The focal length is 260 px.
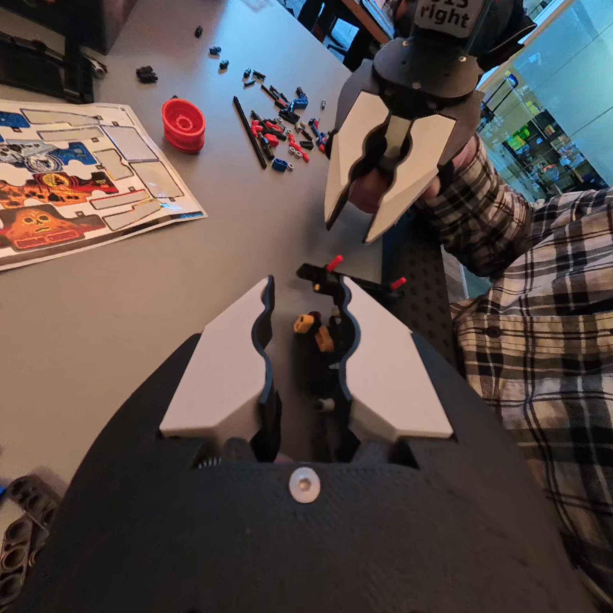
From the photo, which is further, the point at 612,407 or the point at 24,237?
the point at 612,407

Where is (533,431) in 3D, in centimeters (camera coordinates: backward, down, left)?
(-21.2, 10.3, -18.8)

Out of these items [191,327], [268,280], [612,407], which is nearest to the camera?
[268,280]

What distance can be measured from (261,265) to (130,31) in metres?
0.253

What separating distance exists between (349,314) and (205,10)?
1.492ft

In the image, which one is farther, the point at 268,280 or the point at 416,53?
the point at 416,53

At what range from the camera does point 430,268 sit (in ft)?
1.048

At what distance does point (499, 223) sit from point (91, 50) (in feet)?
1.455

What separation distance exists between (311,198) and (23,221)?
0.741 feet

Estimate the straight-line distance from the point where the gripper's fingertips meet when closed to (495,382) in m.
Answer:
0.223

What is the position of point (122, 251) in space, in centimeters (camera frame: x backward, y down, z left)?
(-15.7, -3.3, 11.3)

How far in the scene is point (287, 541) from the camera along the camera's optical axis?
42 millimetres

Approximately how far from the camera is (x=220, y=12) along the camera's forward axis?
0.339 meters

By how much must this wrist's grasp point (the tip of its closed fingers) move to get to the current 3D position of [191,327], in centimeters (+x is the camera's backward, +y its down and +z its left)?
(-0.9, 2.9, 7.2)

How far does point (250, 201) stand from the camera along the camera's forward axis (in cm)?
23.1

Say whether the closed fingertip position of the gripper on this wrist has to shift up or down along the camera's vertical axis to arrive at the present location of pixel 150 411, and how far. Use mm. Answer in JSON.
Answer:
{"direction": "down", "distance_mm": 43}

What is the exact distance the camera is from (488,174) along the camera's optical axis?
29.6cm

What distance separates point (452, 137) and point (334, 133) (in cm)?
7.6

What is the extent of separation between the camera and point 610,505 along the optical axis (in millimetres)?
166

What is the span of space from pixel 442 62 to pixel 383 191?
3.45 inches

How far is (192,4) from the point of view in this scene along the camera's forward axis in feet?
1.016

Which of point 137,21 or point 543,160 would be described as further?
point 543,160

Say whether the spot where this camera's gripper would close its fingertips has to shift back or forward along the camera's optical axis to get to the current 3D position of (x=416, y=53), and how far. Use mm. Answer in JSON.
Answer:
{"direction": "forward", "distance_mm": 31}

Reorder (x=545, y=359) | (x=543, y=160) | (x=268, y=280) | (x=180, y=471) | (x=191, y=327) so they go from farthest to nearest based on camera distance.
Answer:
(x=543, y=160)
(x=545, y=359)
(x=191, y=327)
(x=268, y=280)
(x=180, y=471)

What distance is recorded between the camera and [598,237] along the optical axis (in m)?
0.259

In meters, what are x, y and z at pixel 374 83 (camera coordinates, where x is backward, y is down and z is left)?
(-0.182, -0.157, -0.048)

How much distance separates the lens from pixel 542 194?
3665mm
